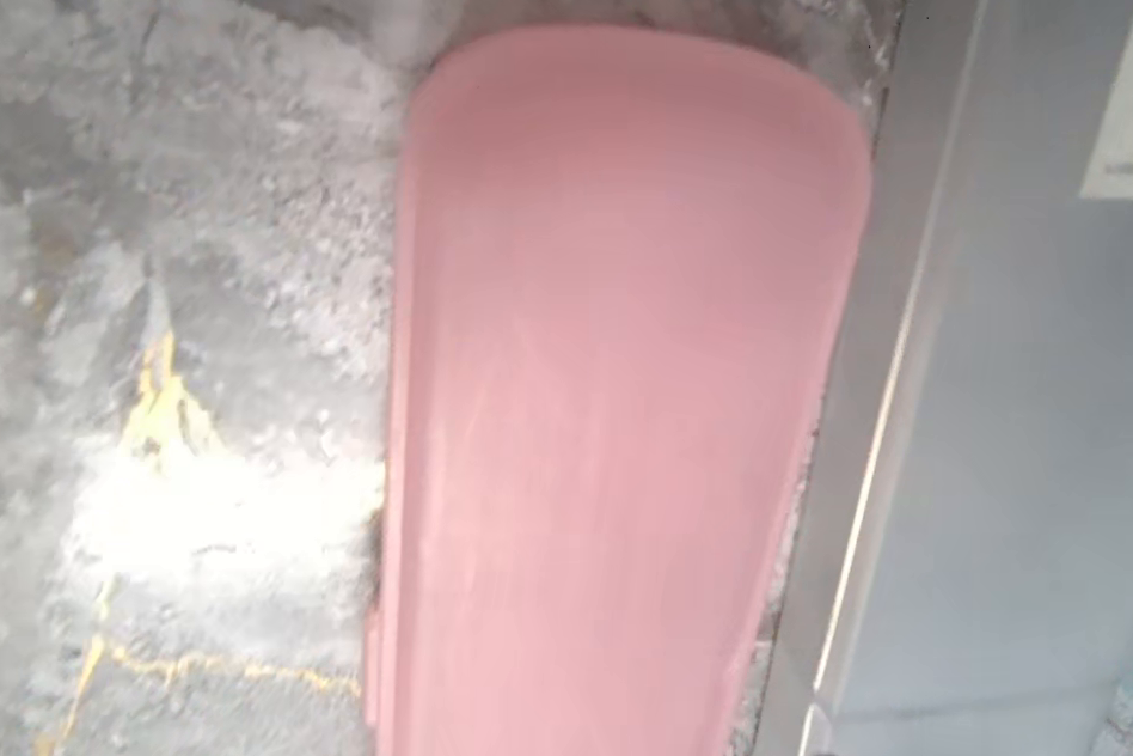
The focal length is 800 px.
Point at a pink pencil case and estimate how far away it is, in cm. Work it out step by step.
Pixel: (608, 461)
Edge pixels: (385, 465), (798, 494)
Apparent span = sqrt((798 - 385)^2 + (494 - 465)^2) = 414 px
Physical span: about 7.4 cm
Depth = focal length * physical span / apparent span = 800 * 7.4 / 414 = 14.3 cm
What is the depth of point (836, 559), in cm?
15.7
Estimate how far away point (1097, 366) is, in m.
0.139
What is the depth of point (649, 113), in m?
0.115
